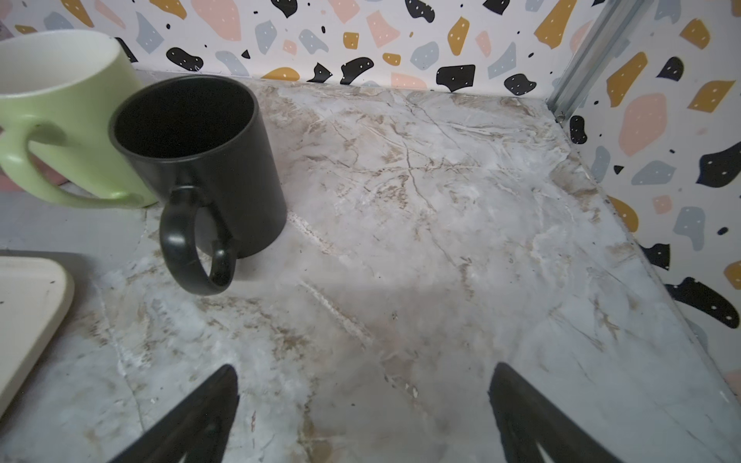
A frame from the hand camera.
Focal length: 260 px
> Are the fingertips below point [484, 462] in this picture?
no
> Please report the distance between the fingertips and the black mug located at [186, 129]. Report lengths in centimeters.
20.2
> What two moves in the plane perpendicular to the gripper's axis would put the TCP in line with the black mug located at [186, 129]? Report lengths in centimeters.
left: 12.9, up: 6.3
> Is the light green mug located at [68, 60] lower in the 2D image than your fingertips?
no
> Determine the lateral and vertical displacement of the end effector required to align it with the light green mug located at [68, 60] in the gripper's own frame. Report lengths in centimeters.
left: 21.7, up: 10.6
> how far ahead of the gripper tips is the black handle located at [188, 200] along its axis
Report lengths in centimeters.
7.5
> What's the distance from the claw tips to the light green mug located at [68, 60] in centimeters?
29.3
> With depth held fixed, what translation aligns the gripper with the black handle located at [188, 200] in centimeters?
left: 9.6, up: 3.6
